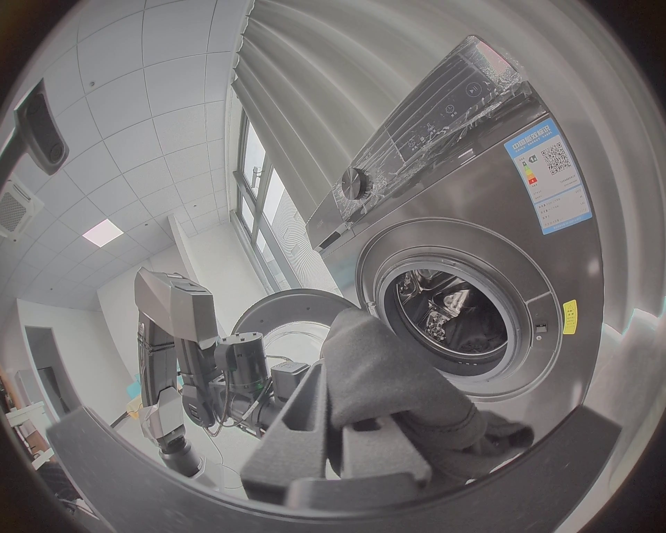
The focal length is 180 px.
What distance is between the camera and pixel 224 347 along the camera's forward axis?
0.540 ft

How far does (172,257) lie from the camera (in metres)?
3.06

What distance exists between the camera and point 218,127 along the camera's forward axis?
1683 millimetres

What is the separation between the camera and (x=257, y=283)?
12.057ft

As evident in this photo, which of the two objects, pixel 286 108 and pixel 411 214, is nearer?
pixel 411 214

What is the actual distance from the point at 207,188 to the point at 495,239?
142.10 inches

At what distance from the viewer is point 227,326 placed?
3007mm

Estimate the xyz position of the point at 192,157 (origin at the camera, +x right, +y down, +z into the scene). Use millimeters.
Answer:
(-1915, -1484, 1815)

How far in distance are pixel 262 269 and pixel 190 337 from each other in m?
3.79

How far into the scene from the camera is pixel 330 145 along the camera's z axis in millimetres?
824

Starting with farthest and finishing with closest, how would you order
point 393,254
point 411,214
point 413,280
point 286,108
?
point 286,108, point 413,280, point 393,254, point 411,214

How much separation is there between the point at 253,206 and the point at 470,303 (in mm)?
3072

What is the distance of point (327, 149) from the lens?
2.769 feet

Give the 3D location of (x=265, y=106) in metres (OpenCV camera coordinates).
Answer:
(-0.500, -1.175, 0.998)

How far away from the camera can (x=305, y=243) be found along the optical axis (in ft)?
7.15

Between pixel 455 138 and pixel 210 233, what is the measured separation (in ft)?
14.67

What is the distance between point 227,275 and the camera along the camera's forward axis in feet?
11.35

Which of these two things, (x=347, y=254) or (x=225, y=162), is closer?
(x=347, y=254)

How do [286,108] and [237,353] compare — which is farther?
[286,108]

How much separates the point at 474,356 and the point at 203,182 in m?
3.56

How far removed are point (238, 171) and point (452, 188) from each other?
3.39 metres

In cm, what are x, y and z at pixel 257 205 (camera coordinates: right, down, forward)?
(-121.0, -97.4, 267.9)

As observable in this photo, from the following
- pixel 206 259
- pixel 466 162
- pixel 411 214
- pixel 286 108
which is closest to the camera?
pixel 466 162
